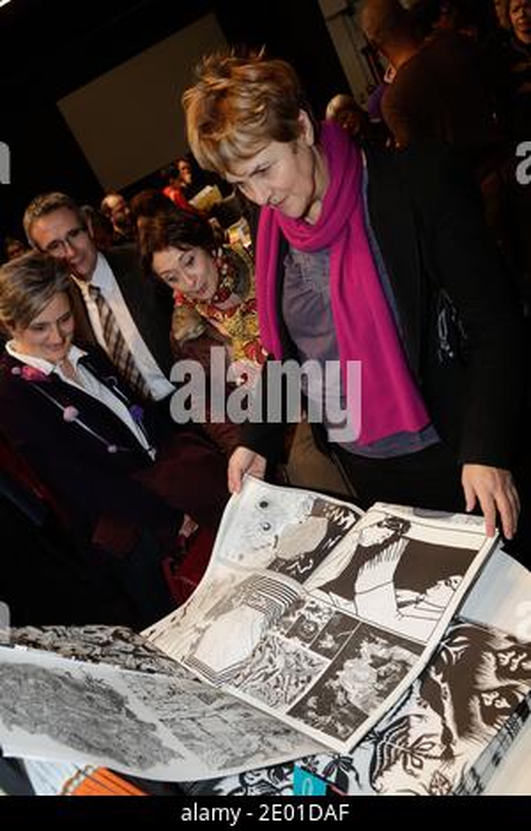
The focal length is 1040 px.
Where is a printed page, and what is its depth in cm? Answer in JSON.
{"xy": [324, 607], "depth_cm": 156.3}
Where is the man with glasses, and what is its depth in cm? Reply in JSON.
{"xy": [108, 296], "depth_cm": 304.7}
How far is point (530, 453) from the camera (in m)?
1.922
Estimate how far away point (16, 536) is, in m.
2.510
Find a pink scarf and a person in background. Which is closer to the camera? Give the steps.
Pink scarf: at (346, 292), depth ~ 182.9 cm
Person in background: at (222, 324), depth ~ 279.0 cm
Comparison: 182.9 < 279.0
Answer: pink scarf
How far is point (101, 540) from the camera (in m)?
2.693
